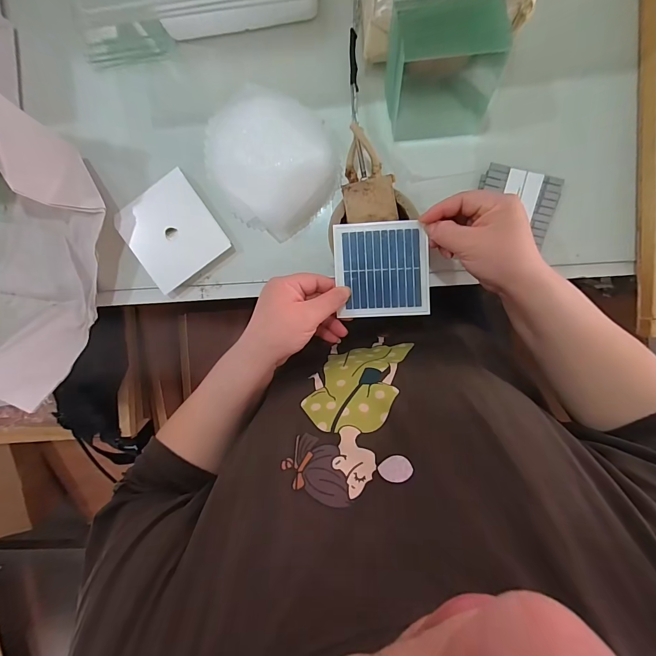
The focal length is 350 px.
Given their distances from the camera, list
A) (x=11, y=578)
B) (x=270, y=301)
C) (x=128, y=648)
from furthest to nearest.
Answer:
1. (x=11, y=578)
2. (x=270, y=301)
3. (x=128, y=648)

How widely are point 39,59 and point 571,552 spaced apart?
0.693 m

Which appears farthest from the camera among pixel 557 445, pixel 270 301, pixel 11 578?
pixel 11 578

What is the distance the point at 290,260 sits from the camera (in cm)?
40.6

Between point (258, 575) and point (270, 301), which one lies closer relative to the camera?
point (258, 575)

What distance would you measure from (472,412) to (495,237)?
5.96 inches

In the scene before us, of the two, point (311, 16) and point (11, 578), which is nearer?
point (311, 16)

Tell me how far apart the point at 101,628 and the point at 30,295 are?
364 millimetres

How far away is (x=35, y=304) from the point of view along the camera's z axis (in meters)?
0.409

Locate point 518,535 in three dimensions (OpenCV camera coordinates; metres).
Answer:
(0.108, 0.118, 0.197)

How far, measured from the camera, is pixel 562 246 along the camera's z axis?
1.252 feet

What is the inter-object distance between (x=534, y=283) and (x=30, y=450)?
1189 mm

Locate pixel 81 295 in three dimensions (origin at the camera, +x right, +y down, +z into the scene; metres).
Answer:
(-0.287, -0.038, 0.403)

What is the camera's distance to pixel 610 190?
375mm

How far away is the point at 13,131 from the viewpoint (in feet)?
1.076

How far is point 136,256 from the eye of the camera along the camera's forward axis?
400 mm

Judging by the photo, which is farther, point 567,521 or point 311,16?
point 311,16

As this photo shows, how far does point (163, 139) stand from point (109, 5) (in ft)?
0.384

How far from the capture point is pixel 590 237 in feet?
1.232

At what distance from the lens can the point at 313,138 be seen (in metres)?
0.363

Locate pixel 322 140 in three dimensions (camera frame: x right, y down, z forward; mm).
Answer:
(-6, -197, 364)

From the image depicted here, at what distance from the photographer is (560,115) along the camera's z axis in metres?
0.371

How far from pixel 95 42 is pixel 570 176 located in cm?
53.7
